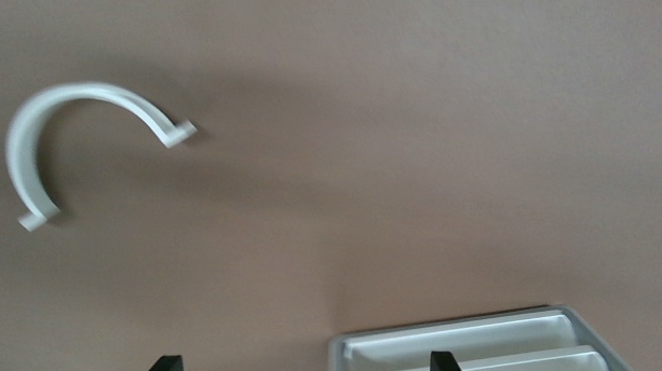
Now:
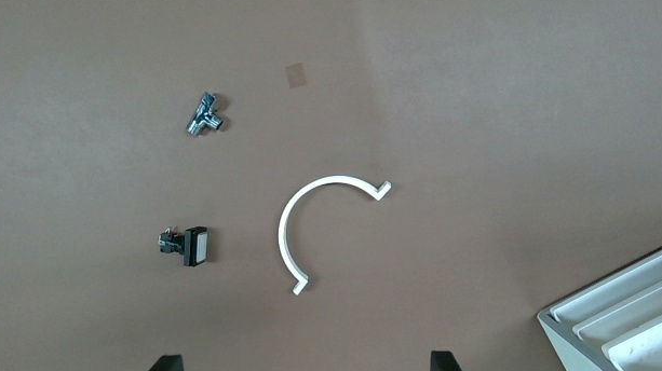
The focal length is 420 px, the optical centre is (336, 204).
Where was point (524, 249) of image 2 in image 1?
[346, 264]
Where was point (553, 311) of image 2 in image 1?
[350, 343]
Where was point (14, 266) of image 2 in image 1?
out of view
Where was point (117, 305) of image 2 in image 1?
out of view
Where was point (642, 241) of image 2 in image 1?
[483, 297]
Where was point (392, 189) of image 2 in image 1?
[197, 135]
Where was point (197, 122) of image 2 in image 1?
out of view
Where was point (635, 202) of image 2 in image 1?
[495, 254]
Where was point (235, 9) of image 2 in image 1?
out of view
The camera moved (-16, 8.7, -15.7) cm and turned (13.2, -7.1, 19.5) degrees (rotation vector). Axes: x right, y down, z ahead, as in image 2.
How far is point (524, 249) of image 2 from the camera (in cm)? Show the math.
In image 1: (346, 264)
Lens distortion: small
With the camera's turn undone = (346, 264) rotated by (-13.2, 7.1, -19.5) degrees = (438, 351)
Disparity in y = 351 - 249 = 102 px
Pixels from centre = 351 - 204 = 147 px
Depth = (focal length * move down - pixels from centre * move ahead) / disparity = (420 * 8.7 - 147 * (-15.7)) / 102 = (3654 - (-2307.9)) / 102 = 5961.9 / 102 = 58.4 cm
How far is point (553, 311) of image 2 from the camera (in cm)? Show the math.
In image 1: (350, 343)
Lens distortion: small
With the camera's turn undone = (350, 343) rotated by (-13.2, 7.1, -19.5) degrees = (476, 439)
Disparity in y = 439 - 311 = 128 px
Pixels from centre = 439 - 204 = 235 px
Depth = (focal length * move down - pixels from centre * move ahead) / disparity = (420 * 8.7 - 235 * (-15.7)) / 128 = (3654 - (-3689.5)) / 128 = 7343.5 / 128 = 57.4 cm
